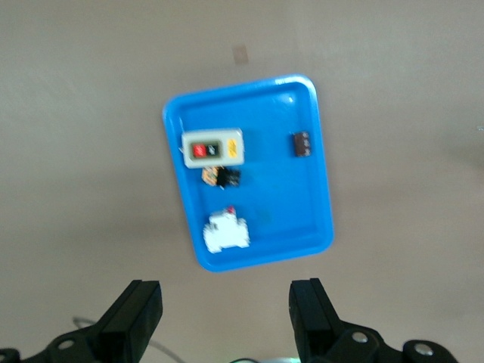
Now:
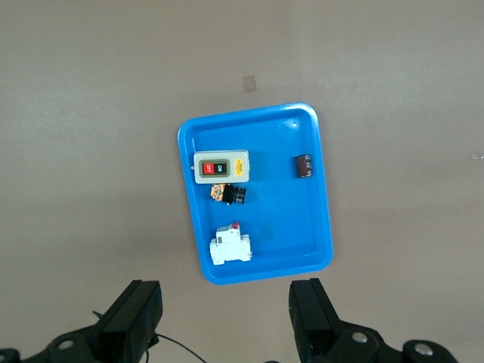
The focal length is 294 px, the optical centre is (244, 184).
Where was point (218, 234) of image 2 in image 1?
[212, 219]
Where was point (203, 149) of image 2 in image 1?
[191, 128]
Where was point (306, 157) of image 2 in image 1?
[304, 135]
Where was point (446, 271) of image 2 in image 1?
[448, 247]
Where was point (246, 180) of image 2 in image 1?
[241, 162]
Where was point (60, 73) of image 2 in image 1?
[24, 47]
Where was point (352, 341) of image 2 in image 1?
on the gripper
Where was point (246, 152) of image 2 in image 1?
[239, 131]
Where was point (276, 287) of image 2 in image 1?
[275, 272]
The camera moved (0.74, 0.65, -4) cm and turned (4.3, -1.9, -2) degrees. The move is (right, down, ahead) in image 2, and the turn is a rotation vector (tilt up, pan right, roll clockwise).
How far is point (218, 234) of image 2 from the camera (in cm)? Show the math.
Same point in image 1: (212, 219)
Lens distortion: small
Corrected for the turn = (212, 219) rotated by (-4.3, 1.9, 2) degrees = (220, 240)
Disparity in y = 240 − 234 = 6 px, too small to triangulate
Depth by eye ≈ 57.0 cm
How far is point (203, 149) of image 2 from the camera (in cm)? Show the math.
Same point in image 1: (191, 128)
Lens distortion: small
Corrected for the turn = (191, 128) rotated by (-4.3, 1.9, 2) degrees = (203, 149)
Disparity in x = 203 − 203 = 0 px, too small to triangulate
Depth by eye ≈ 58.0 cm
